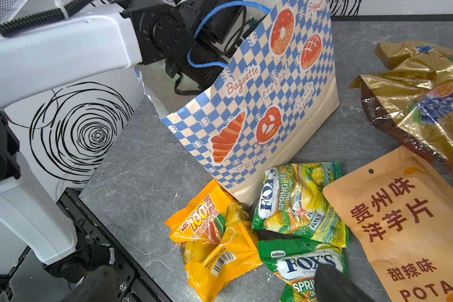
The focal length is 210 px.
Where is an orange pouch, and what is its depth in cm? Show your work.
Location: (209, 226)
Opposite edges: (184, 264), (247, 213)
Span in the image = √((247 - 184)² + (264 - 213)²) = 81 px
Actual span ≈ 13.5 cm
Depth = focal length · actual span / span in the image = 210 · 13.5 / 81 = 35.0 cm
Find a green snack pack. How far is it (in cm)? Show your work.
Location: (294, 211)
Opposite edges: (299, 236), (314, 163)
Span in the image = √((314 - 299)² + (236 - 163)²) = 75 px
Actual span ≈ 12.1 cm
Depth = focal length · actual span / span in the image = 210 · 12.1 / 75 = 33.9 cm
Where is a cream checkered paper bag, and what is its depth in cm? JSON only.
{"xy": [243, 127], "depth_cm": 27.9}
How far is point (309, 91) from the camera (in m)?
0.336
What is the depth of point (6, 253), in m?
0.622
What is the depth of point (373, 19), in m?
0.490
